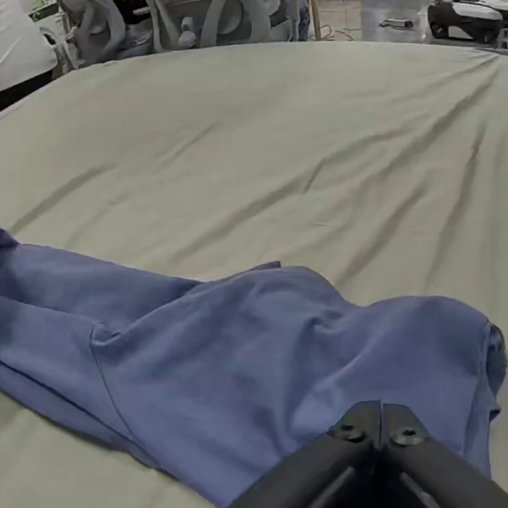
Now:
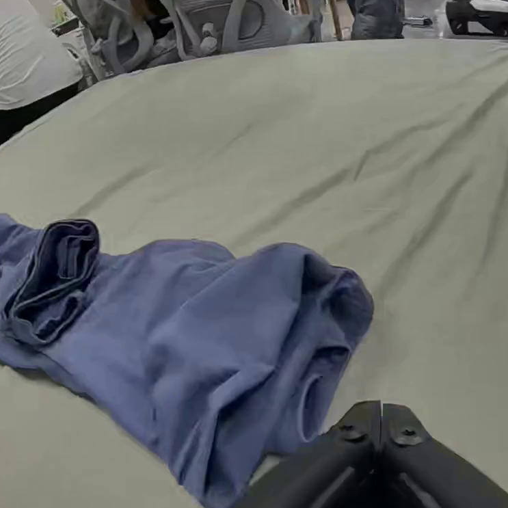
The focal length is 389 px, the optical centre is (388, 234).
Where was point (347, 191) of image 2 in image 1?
[298, 202]
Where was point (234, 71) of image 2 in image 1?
[206, 67]
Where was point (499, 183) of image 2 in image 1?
[454, 200]
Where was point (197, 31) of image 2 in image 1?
[176, 24]
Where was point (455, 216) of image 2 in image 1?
[404, 234]
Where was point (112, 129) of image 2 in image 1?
[78, 122]
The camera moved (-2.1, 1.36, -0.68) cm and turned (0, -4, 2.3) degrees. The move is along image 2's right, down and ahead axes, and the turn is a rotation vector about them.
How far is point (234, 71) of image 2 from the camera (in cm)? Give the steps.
Match in image 1: (206, 67)
Lens distortion: too large to triangulate
Depth ≈ 83.6 cm
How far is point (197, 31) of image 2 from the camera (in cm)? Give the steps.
Match in image 1: (176, 24)
Lens distortion: too large to triangulate
Depth ≈ 110.7 cm
